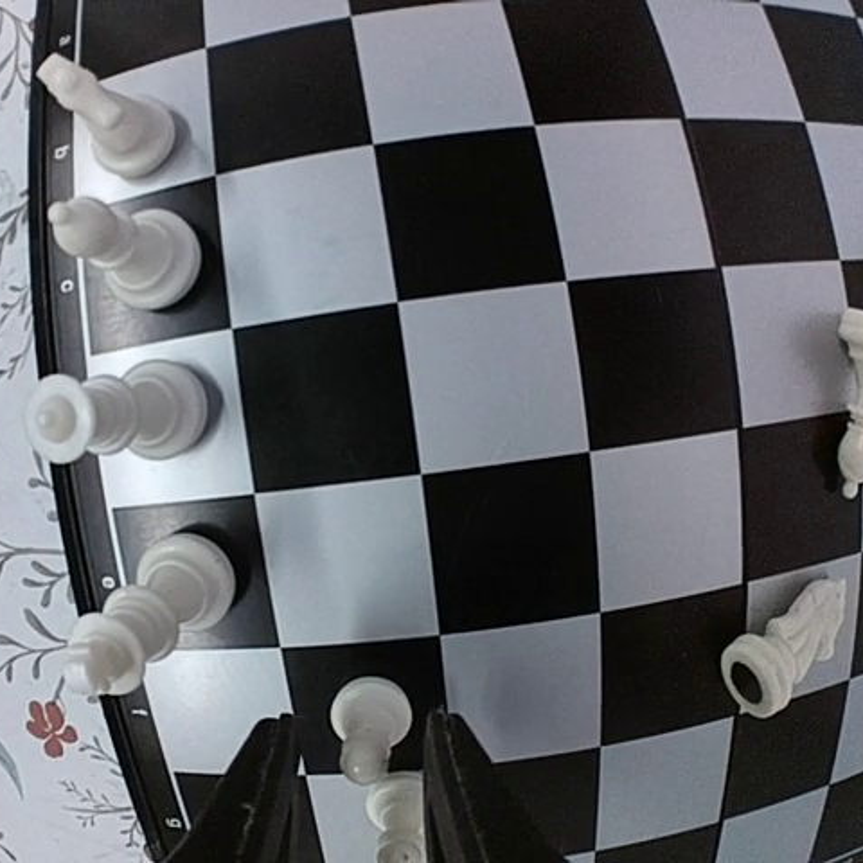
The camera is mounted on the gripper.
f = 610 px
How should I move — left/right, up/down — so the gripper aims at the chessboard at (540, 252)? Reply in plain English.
It needs 34 mm to the right and 71 mm up.
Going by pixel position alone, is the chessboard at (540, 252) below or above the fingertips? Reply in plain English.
In the picture, the chessboard at (540, 252) is above the fingertips.
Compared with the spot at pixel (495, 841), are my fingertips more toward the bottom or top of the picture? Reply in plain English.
The fingertips are closer to the top edge than the spot at pixel (495, 841).
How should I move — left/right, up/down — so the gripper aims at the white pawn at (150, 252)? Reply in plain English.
It needs 37 mm to the left and 72 mm up.
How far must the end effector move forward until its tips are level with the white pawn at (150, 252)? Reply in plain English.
44 mm more.
